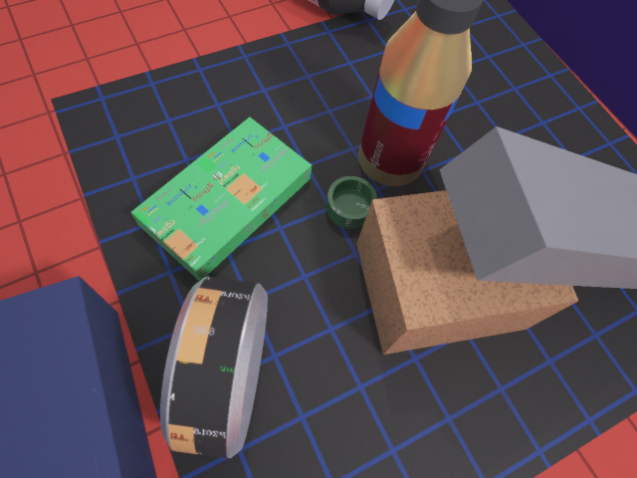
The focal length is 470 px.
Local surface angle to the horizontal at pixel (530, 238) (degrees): 62 degrees
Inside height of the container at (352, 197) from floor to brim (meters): 0.01 metres
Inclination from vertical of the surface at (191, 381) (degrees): 67 degrees
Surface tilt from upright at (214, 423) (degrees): 44 degrees
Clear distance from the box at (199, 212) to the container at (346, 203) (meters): 0.02 metres
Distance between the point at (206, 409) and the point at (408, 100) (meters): 0.19 metres
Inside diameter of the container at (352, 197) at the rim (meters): 0.03 metres
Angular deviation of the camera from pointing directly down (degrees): 26 degrees
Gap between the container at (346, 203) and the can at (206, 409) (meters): 0.08 metres
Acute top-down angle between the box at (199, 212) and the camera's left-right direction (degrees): 49 degrees
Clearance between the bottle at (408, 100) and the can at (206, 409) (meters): 0.12 metres
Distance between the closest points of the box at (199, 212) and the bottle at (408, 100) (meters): 0.04 metres
